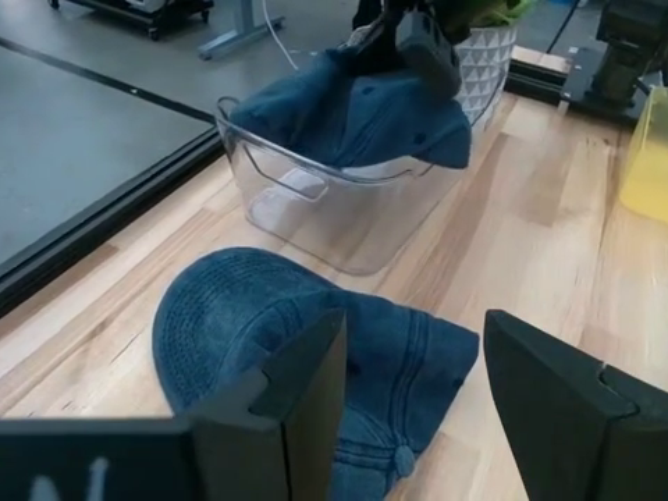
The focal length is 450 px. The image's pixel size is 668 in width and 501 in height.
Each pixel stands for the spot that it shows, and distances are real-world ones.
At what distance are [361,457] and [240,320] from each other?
111 mm

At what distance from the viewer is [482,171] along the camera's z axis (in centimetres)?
49.2

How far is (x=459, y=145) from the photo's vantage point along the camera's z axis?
0.328 meters

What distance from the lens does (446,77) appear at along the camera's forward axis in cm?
30.0

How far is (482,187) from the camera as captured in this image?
0.473 m

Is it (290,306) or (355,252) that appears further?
(355,252)

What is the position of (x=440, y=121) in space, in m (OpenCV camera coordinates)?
(0.079, -0.095, 0.327)

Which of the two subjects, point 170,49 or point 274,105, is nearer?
point 274,105

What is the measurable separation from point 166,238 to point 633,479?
0.403 m

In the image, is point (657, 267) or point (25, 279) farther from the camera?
point (657, 267)

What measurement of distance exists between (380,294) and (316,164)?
0.123 m

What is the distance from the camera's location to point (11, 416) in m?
0.297

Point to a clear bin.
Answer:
(333, 188)

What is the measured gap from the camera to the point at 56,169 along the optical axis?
73.27 inches

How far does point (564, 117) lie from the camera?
58.8cm

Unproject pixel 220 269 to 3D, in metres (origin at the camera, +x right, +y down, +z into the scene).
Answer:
(-0.079, 0.013, 0.325)

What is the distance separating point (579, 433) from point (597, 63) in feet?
2.470

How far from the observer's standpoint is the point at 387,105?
336 millimetres
